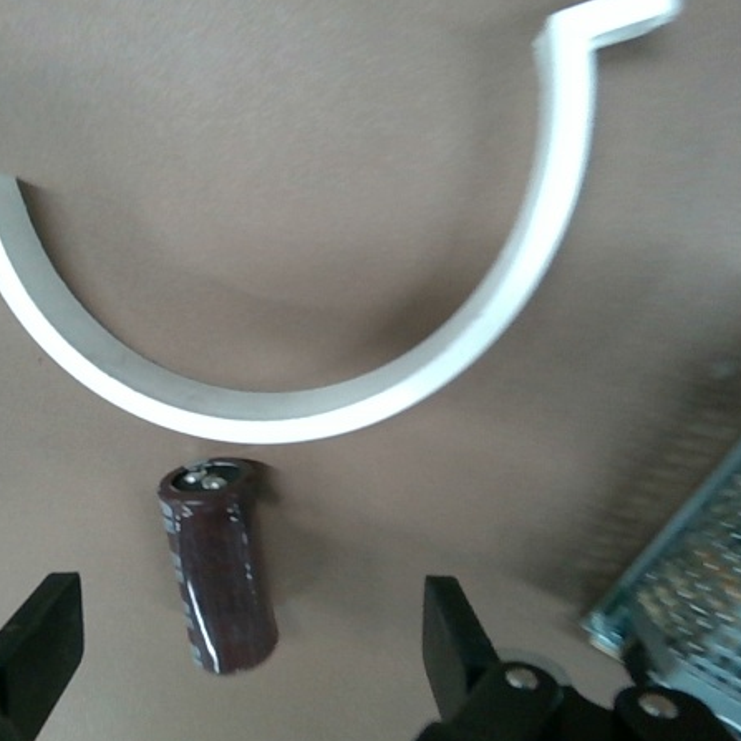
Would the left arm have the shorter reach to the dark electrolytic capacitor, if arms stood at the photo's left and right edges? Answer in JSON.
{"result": "yes"}
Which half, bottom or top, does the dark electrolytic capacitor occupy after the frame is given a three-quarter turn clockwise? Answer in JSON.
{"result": "bottom"}
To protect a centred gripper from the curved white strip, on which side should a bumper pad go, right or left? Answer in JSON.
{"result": "left"}
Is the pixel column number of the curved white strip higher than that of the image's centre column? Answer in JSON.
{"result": "no"}
